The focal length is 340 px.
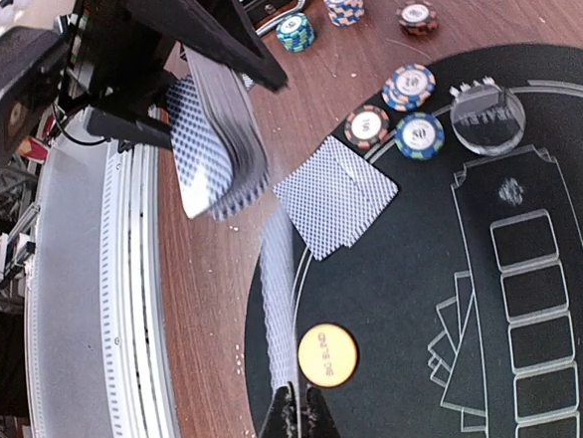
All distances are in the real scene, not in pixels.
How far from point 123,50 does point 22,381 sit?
919mm

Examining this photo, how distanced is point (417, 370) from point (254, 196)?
0.171 metres

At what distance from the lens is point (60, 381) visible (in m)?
0.466

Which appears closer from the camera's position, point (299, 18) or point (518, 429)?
point (518, 429)

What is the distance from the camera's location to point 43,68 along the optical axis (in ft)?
0.273

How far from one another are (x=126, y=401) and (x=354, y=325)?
1.056ft

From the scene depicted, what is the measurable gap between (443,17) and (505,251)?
9.23 inches

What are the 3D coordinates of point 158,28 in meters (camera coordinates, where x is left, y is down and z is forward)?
(0.053, -0.076, 0.113)

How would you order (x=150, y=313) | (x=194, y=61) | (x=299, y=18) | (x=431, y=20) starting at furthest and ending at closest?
(x=150, y=313) → (x=299, y=18) → (x=431, y=20) → (x=194, y=61)

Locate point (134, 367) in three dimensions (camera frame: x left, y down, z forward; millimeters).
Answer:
(196, 186, 364)

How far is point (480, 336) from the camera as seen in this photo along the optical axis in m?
0.195

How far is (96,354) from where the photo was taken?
16.27 inches

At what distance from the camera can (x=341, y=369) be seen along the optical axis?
23.6 centimetres

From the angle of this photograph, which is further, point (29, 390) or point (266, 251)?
point (29, 390)

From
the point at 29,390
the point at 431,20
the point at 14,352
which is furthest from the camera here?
the point at 14,352

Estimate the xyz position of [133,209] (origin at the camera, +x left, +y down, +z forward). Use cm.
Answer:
(22.4, -1.3, 44.5)

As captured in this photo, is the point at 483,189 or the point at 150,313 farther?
the point at 150,313

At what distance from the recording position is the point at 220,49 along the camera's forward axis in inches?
4.79

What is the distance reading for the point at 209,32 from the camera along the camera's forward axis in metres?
0.117

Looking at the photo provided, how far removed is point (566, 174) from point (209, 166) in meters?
0.238

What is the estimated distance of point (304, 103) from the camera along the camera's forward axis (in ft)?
1.089

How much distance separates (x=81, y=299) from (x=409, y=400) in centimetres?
50.4

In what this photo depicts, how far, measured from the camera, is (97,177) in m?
0.537
